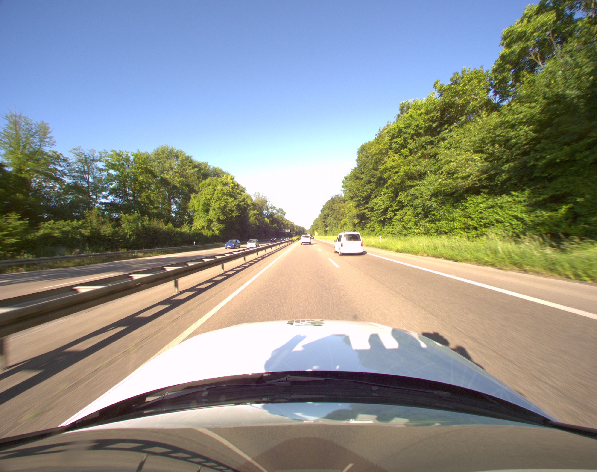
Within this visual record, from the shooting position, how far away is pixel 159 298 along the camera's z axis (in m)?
6.44

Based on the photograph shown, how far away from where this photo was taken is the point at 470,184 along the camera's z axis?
1490cm

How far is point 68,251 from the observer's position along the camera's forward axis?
17969mm

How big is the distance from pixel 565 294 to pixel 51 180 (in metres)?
58.7

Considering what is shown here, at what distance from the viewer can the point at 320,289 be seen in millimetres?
6601

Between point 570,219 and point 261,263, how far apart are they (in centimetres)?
1560

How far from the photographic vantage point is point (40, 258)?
14649 mm

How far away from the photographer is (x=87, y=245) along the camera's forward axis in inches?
759

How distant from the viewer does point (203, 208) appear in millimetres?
52061

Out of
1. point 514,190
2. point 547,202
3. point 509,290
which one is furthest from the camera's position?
point 514,190

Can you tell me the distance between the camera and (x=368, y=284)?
7.04 meters

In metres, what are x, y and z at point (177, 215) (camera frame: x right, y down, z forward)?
(-35.84, -5.33, 63.92)

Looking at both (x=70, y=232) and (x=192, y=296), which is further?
(x=70, y=232)

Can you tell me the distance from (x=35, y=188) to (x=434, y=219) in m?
58.3

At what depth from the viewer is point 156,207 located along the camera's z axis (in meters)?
57.0

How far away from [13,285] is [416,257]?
20.6 m

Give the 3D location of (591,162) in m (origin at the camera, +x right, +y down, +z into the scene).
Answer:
(12.21, -3.02, 9.45)

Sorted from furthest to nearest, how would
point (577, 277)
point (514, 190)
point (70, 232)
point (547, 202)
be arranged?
point (70, 232) > point (514, 190) > point (547, 202) > point (577, 277)

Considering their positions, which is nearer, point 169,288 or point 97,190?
point 169,288

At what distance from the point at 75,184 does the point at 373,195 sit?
50.8 m

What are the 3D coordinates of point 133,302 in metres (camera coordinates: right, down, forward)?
(-4.78, 1.91, 6.33)

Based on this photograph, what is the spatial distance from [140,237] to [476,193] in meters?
32.5

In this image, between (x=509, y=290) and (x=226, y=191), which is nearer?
(x=509, y=290)
